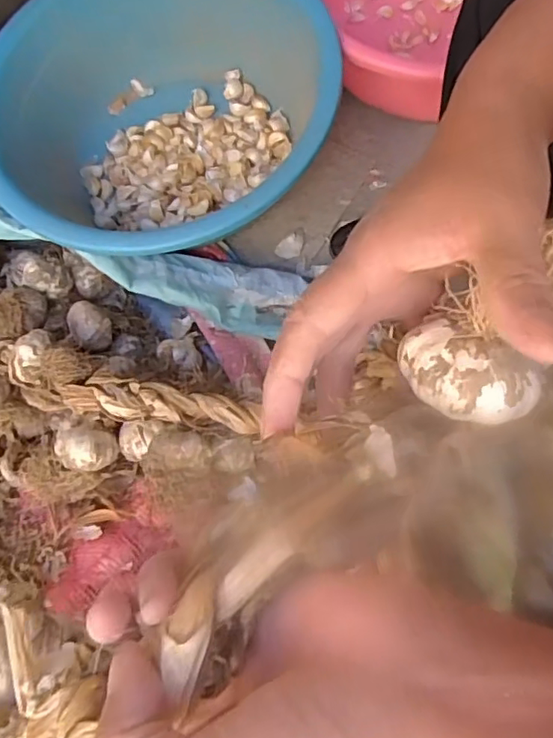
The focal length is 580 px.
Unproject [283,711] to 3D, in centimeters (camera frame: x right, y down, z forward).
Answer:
(0.1, 8.8, 17.1)

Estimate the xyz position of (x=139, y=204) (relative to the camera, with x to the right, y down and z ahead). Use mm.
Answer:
(-178, -216, 717)

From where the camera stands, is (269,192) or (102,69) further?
(102,69)

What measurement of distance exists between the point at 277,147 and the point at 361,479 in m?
0.61

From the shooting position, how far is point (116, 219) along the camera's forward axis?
0.73 m

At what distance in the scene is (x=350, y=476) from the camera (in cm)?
23.4

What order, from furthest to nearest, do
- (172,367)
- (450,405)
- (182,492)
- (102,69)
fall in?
(102,69)
(172,367)
(182,492)
(450,405)

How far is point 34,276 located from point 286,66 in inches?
16.98

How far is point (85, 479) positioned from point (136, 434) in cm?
6.1

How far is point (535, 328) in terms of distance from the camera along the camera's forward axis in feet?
0.57

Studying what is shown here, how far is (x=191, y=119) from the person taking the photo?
0.77m

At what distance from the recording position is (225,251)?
2.397 ft

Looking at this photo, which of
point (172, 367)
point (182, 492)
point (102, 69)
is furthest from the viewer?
point (102, 69)

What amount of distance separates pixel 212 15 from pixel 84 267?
38.2cm

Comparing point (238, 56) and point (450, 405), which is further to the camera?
point (238, 56)

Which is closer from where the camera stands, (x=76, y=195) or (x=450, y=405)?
(x=450, y=405)

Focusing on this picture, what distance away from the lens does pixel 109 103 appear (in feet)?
2.55

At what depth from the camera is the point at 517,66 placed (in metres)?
0.22

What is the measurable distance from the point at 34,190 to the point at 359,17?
575mm

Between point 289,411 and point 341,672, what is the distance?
79 mm

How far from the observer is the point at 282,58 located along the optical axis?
0.72 m

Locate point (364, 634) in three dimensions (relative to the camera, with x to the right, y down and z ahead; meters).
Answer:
(0.025, 0.072, 0.180)

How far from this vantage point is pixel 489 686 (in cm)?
17.4
